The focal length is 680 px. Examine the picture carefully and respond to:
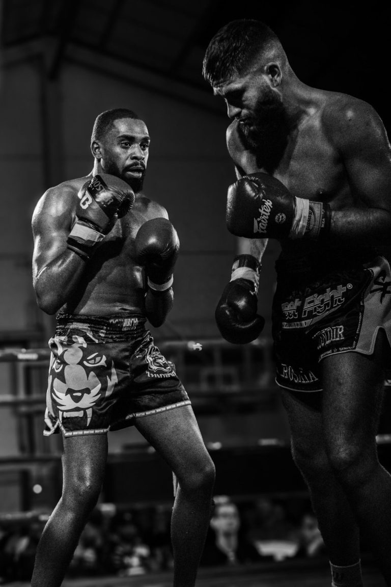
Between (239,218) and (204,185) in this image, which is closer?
(239,218)

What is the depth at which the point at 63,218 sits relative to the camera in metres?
2.00

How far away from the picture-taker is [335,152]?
1.76 m

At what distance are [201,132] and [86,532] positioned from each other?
5.80 metres

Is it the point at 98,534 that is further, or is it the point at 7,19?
the point at 7,19

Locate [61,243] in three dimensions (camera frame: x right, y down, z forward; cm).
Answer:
(-38, -14, 195)

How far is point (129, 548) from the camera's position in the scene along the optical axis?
4887 millimetres

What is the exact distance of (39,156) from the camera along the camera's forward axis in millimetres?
8836

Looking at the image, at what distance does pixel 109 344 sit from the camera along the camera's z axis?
2.01 metres

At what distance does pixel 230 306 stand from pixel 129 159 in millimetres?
577

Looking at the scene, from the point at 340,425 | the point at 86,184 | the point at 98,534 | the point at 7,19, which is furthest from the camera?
the point at 7,19

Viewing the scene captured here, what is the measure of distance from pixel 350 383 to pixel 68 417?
2.60 ft

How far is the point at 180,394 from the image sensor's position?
2.07 m

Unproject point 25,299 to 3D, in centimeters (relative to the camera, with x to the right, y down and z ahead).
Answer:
(-224, 8, 892)

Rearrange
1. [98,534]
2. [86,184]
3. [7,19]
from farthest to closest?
[7,19] → [98,534] → [86,184]

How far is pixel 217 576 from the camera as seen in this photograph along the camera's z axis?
346 cm

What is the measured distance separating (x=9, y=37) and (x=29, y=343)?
395 centimetres

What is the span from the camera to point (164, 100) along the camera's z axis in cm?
926

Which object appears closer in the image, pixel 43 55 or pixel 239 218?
pixel 239 218

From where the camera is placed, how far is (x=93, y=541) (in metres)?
4.95

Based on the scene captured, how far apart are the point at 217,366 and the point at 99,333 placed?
11.6 ft

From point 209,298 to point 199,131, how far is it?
2.29 m

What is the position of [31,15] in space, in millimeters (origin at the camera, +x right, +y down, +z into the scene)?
(-2056, -3494, 8523)
